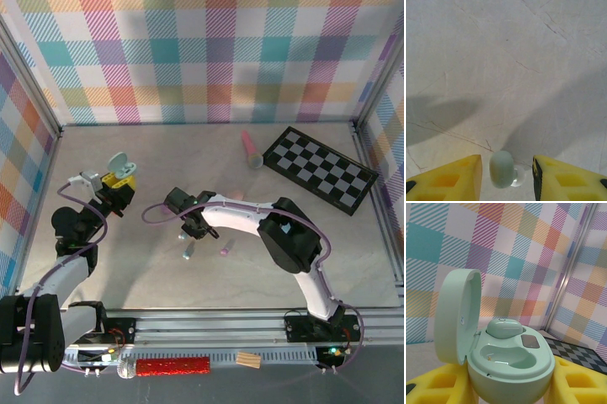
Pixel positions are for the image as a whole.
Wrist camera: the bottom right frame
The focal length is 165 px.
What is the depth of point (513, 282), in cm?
71.5
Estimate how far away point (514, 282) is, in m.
0.72
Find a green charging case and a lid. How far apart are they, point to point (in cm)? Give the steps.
Green charging case: pixel (512, 370), depth ≈ 6.0 cm
Lid: pixel (457, 316), depth ≈ 5.4 cm
Difference in the image plane ≈ 2.7 cm
Depth difference = 6.0 - 5.4 = 0.6 cm
Straight-line distance = √(difference in the image plane² + depth difference²) = √(2.7² + 0.6²) = 2.8 cm
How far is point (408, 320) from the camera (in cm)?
49.2
